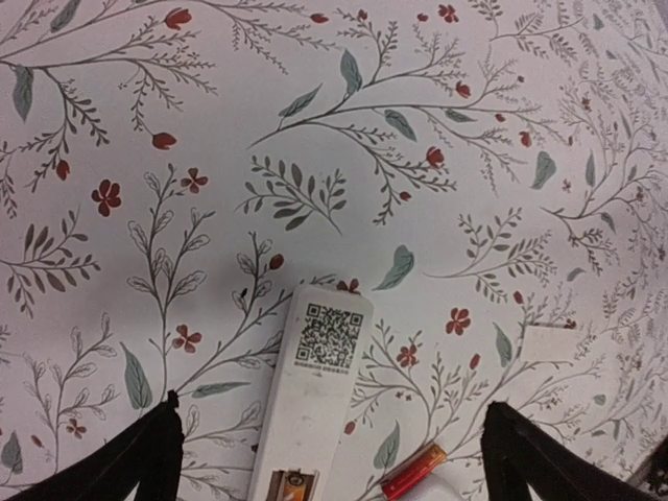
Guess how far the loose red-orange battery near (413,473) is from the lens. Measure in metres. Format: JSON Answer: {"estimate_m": 0.174}
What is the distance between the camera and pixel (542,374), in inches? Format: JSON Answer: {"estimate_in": 8.2}
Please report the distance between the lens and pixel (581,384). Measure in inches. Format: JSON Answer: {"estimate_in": 8.6}
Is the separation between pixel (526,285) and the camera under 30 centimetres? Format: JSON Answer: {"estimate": true}
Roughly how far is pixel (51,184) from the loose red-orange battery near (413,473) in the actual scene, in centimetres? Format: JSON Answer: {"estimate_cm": 25.2}
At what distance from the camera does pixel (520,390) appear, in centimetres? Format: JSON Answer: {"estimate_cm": 20.2}
